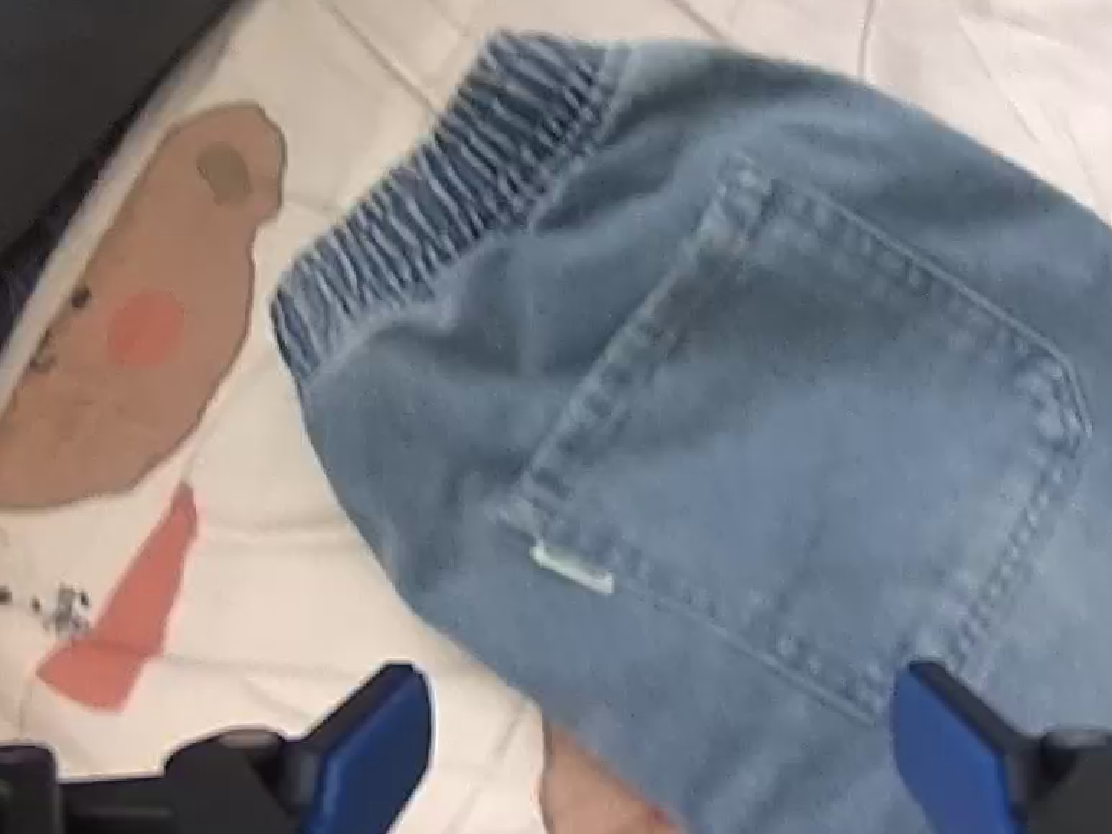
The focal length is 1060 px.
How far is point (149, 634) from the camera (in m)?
0.362
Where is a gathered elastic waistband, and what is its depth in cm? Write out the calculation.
Position in the image: (527, 110)
Edge pixels: (293, 373), (583, 43)
Size in pixels = sqrt((583 - 293)^2 + (373 - 43)^2) = 439 px
Physical size ≈ 14.6 cm
Distance from the camera = focal length * physical size / size in pixels = 1060 * 14.6 / 439 = 35.3 cm
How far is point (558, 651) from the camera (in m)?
0.325
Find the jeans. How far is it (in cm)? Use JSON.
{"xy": [712, 383], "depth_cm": 34.2}
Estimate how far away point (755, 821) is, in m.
0.305
